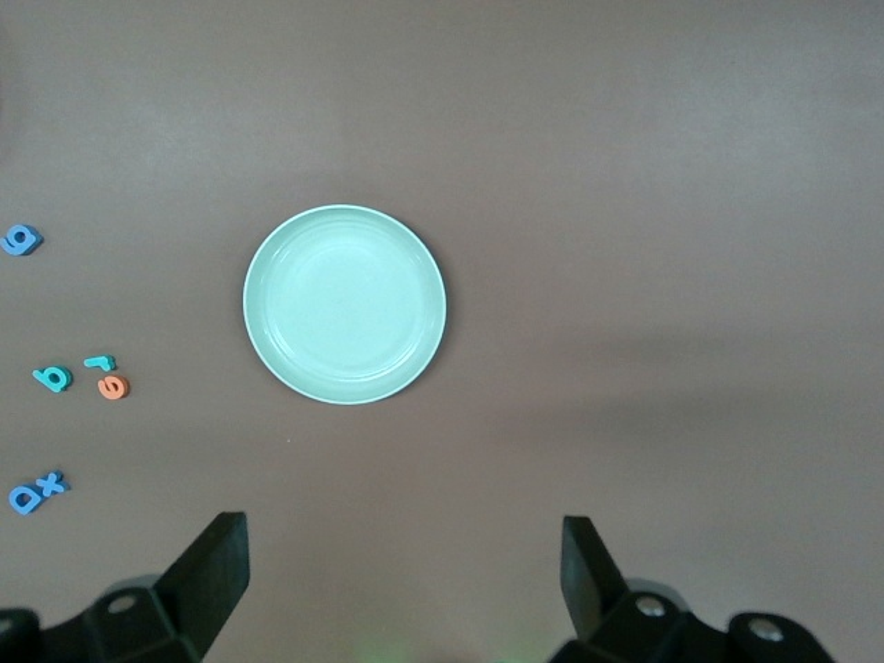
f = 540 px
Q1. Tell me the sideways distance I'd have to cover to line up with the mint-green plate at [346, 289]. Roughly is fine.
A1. 9 centimetres left

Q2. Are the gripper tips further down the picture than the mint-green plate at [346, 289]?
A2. Yes

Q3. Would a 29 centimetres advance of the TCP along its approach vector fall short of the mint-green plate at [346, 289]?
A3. Yes

